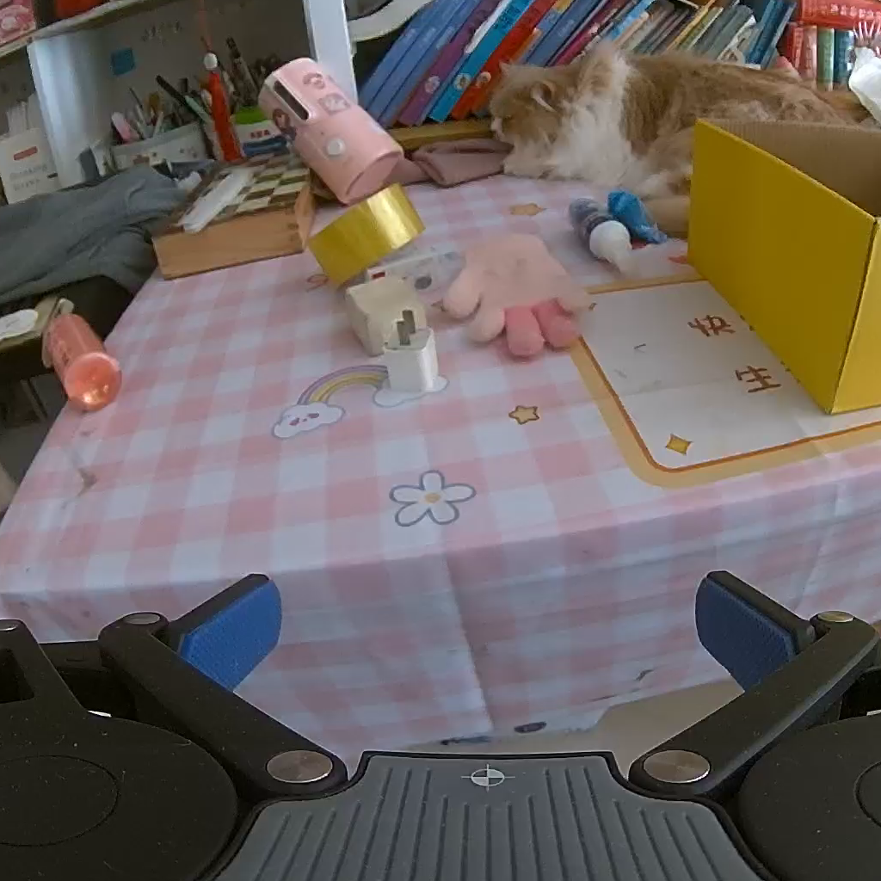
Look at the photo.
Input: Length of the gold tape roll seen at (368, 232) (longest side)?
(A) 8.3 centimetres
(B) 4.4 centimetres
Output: (A)
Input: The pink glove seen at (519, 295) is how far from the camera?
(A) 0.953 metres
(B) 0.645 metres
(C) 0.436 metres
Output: (C)
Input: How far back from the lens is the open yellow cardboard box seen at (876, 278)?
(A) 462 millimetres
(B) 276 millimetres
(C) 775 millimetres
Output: (B)
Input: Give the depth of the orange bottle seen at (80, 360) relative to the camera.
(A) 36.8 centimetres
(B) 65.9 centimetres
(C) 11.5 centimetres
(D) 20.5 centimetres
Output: (A)
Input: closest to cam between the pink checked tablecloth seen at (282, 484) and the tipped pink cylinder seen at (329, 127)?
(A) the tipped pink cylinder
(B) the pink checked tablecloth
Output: (B)
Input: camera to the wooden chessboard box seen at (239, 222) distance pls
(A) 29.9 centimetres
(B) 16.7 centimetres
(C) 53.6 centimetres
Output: (C)
